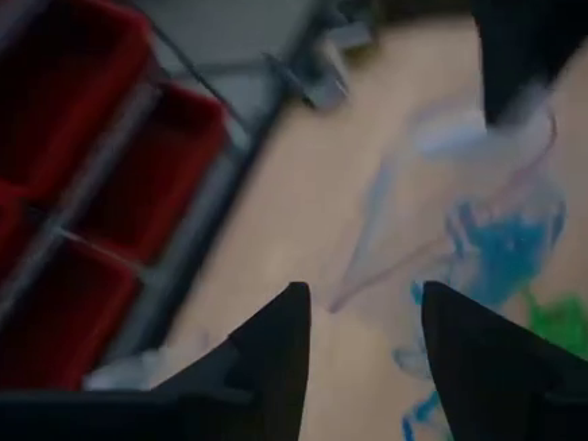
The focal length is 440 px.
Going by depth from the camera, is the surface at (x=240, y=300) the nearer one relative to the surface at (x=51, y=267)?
yes

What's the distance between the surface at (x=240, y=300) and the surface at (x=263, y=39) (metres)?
2.0

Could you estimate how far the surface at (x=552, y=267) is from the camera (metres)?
0.3

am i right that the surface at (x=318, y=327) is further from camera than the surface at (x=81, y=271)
no

